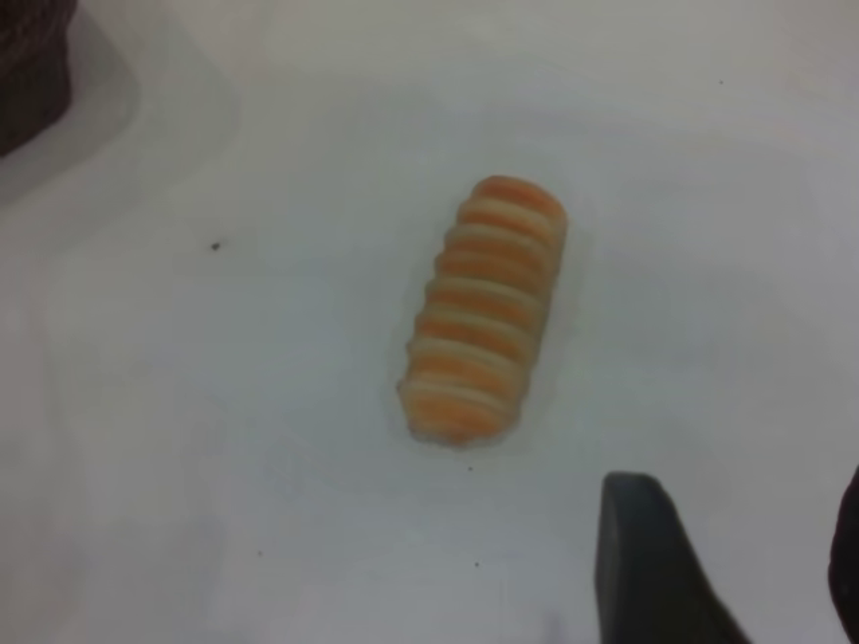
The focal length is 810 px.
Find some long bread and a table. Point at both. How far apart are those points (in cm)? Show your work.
Long bread: pixel (483, 329), depth ~ 39.2 cm
Table: pixel (269, 470), depth ~ 41.1 cm
Offset across the image ~ 12.8 cm
Depth offset = 41.1 - 39.2 = 1.9 cm
Distance = sqrt(offset across the image**2 + depth offset**2) = sqrt(12.8**2 + 1.9**2) = 12.9 cm
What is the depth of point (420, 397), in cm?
38.9
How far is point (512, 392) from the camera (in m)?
0.389
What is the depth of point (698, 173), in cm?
46.9
